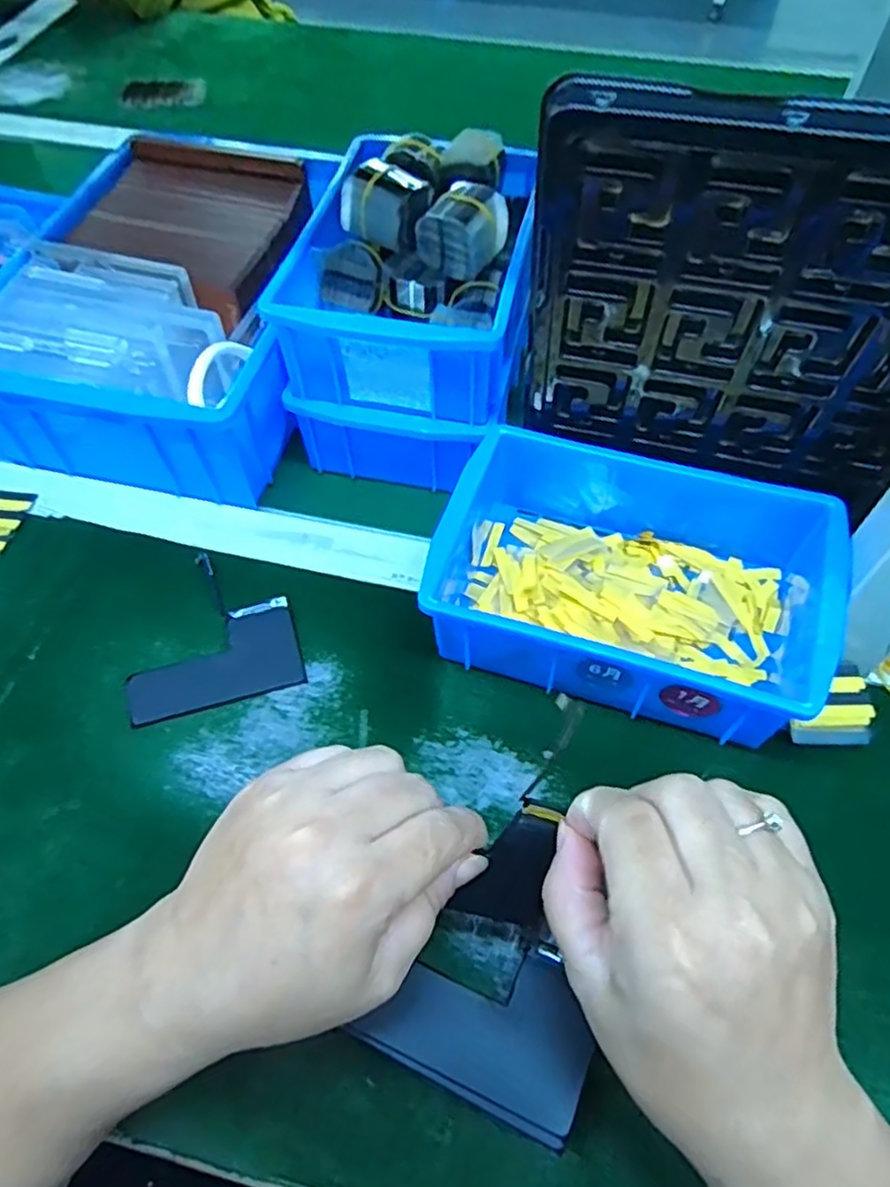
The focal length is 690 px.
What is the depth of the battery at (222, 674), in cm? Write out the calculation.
Edge pixels: (125, 687), (298, 639)
True span ≈ 10.2 cm
Span in pixels = √((298 - 125)² + (687 - 639)²) = 180 px
Distance from the camera = focal length · true span / span in pixels = 690 · 10.2 / 180 = 39.1 cm
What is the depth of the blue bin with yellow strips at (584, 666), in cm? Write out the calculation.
Edge pixels: (429, 545), (845, 638)
True span ≈ 23.8 cm
Span in pixels = √((845 - 429)² + (638 - 545)²) = 426 px
Distance from the camera = focal length · true span / span in pixels = 690 · 23.8 / 426 = 38.5 cm
